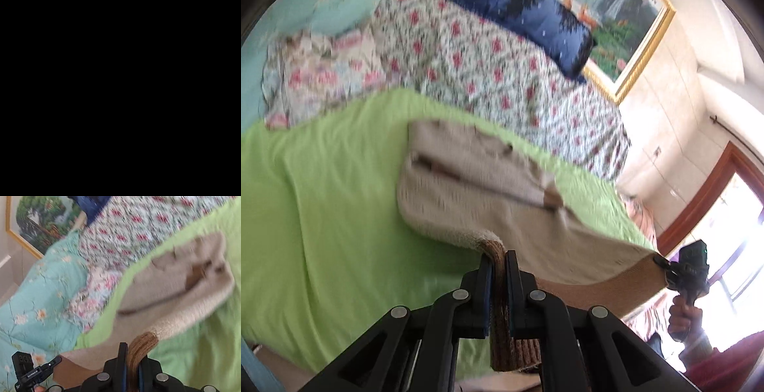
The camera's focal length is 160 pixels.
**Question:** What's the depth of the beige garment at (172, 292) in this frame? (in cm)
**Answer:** Roughly 40.8 centimetres from the viewpoint.

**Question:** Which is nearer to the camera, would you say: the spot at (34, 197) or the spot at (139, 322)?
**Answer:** The spot at (139, 322), I think.

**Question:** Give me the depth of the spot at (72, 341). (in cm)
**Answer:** 84.5 centimetres or so.

